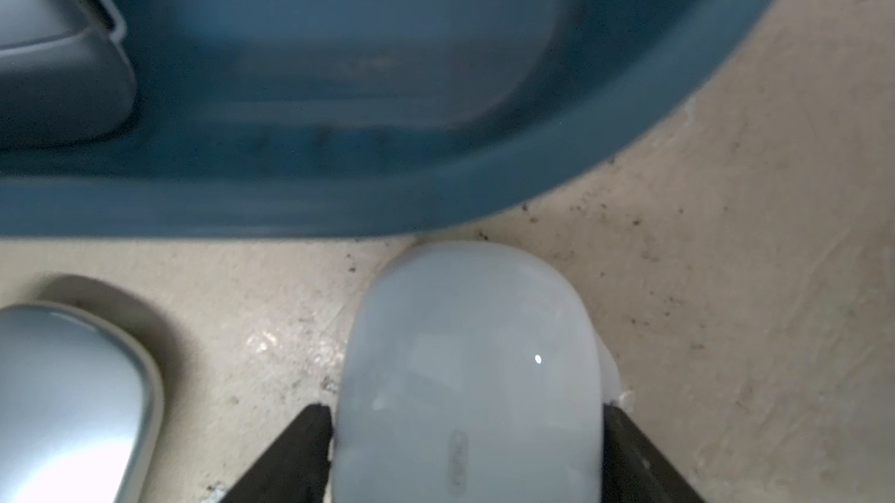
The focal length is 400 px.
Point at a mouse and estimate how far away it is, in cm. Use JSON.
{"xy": [455, 500], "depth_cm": 7.3}
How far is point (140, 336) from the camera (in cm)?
11.3
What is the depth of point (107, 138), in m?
0.105
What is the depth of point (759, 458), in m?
0.106
